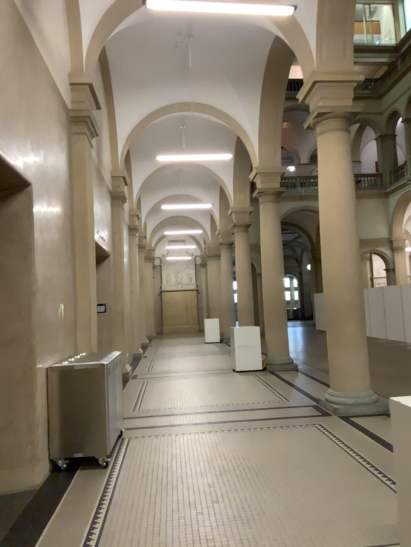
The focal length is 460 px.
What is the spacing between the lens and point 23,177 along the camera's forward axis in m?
4.02

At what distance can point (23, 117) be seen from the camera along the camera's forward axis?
154 inches

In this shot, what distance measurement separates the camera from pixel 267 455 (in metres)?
4.42

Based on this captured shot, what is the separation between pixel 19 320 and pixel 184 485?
6.65 feet

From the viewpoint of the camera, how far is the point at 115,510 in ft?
11.3

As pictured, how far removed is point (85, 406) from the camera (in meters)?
4.44

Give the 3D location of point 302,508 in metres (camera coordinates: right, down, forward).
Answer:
(0.69, 1.72, 3.31)

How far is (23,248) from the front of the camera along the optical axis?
4129 millimetres

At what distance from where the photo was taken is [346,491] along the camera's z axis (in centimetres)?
354

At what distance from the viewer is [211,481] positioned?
387 cm

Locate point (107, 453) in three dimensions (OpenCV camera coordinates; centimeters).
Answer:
(-99, 181, 454)

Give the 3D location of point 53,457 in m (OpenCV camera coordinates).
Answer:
(-1.45, 1.77, 4.33)

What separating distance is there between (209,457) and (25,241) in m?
2.69

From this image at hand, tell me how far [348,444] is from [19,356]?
3.32m

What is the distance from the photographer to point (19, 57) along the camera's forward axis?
3863 mm
